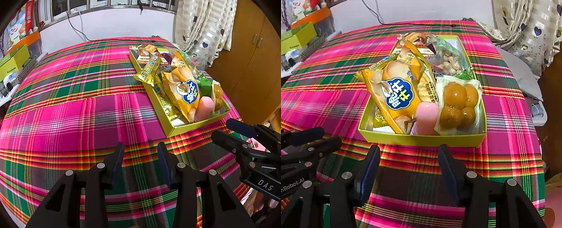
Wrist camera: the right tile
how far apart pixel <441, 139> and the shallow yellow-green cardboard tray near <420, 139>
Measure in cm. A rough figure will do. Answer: The Euclidean distance from pixel <441, 139> to the shallow yellow-green cardboard tray near <420, 139> measures 2 centimetres.
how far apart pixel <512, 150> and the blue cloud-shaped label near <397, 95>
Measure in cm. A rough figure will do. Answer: The Euclidean distance from pixel <512, 150> to the blue cloud-shaped label near <397, 95> measures 17 centimetres.
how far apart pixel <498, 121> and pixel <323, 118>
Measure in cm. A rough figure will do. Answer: The Euclidean distance from pixel <498, 121> to pixel <323, 118> measures 30 centimetres.
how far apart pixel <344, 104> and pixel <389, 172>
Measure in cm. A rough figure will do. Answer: The Euclidean distance from pixel <344, 104> to pixel <389, 172> measures 16 centimetres.
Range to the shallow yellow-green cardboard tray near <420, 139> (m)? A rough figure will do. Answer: The estimated depth of the shallow yellow-green cardboard tray near <420, 139> from the camera is 0.15 metres.
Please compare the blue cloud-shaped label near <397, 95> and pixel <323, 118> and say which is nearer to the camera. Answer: Weighing the blue cloud-shaped label near <397, 95> against pixel <323, 118> for camera distance, the nearer is the blue cloud-shaped label near <397, 95>.
